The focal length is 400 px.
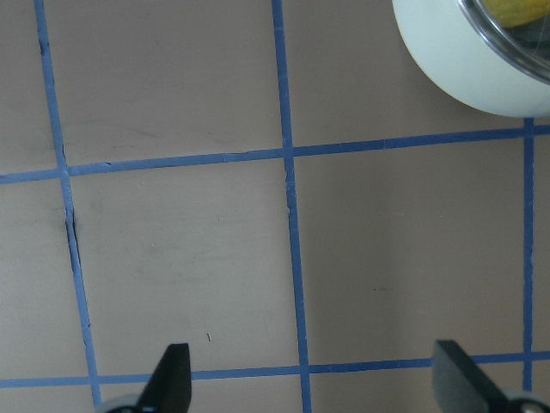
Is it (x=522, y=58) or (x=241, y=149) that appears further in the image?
(x=241, y=149)

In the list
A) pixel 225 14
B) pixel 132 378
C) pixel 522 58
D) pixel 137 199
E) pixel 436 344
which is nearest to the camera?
pixel 436 344

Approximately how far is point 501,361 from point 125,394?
0.419 metres

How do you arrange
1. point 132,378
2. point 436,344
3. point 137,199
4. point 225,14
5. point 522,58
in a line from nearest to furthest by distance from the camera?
point 436,344, point 522,58, point 225,14, point 137,199, point 132,378

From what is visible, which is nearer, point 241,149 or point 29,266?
point 241,149

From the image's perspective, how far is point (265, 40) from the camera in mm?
394

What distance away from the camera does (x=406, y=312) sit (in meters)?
0.424

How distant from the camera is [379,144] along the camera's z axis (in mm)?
402

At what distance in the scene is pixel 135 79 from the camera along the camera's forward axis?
1.330ft

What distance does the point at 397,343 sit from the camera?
429 millimetres

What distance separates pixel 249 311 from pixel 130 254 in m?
0.143

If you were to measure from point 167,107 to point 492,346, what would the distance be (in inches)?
16.76

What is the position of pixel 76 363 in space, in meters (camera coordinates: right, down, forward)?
(-0.231, 0.179, 0.451)

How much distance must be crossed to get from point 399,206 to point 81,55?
0.361 meters

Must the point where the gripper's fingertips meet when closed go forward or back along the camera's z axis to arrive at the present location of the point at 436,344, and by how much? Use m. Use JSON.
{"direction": "back", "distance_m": 0.018}

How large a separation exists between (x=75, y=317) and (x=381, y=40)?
0.438 m

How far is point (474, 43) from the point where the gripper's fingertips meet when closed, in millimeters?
241

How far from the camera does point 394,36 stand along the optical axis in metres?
0.386

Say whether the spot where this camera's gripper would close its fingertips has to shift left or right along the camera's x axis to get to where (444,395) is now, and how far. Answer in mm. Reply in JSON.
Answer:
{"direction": "right", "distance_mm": 45}

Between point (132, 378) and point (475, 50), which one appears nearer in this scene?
point (475, 50)

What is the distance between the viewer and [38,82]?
0.410 m

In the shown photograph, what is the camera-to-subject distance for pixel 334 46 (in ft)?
1.286

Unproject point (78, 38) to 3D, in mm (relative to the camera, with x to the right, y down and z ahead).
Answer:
(-203, -170, 403)

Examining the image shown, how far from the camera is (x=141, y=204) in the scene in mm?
422

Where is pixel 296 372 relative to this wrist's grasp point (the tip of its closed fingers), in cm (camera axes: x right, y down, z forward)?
(0.8, 12.6, 27.9)

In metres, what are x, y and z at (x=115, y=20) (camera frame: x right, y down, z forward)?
(-0.164, -0.186, 0.398)

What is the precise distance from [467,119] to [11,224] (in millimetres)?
492
